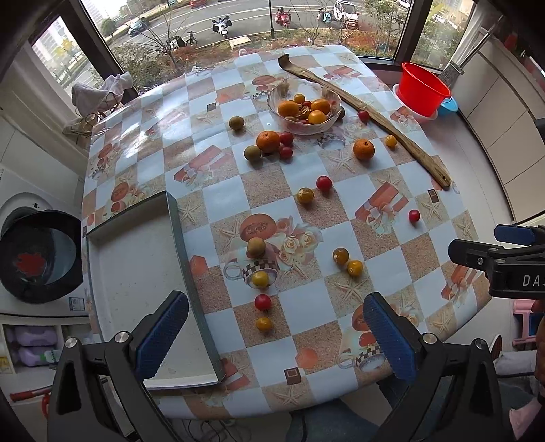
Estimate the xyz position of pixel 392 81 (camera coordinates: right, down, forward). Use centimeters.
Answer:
(84.7, -108.3, 103.7)

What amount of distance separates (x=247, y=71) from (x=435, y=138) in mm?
1231

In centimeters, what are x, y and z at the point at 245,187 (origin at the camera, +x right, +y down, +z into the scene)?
(-4.5, -7.0, 31.9)

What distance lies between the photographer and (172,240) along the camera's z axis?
0.991ft

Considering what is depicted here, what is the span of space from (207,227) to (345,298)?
0.739 feet

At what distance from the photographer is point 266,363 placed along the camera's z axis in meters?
0.251

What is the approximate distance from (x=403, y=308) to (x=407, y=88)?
1234mm

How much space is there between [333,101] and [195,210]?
309 millimetres

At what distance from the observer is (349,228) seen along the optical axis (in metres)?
0.292

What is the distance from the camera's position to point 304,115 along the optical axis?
0.321m

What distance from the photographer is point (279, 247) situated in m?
0.292

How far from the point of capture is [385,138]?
0.329 m

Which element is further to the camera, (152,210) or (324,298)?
(152,210)

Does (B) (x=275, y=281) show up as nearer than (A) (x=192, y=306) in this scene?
No

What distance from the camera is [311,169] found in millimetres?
320

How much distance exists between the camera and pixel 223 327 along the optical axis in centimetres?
27.0

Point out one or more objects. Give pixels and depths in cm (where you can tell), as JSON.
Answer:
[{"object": "bench", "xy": [347, 238], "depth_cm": 28.9}, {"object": "red bucket", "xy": [422, 88], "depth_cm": 71.7}, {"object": "glass bowl", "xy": [304, 107]}, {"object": "grey tray", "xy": [136, 279], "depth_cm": 28.8}, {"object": "long wooden scratcher", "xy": [371, 114], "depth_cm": 33.2}]

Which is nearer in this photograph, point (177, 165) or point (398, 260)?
point (398, 260)
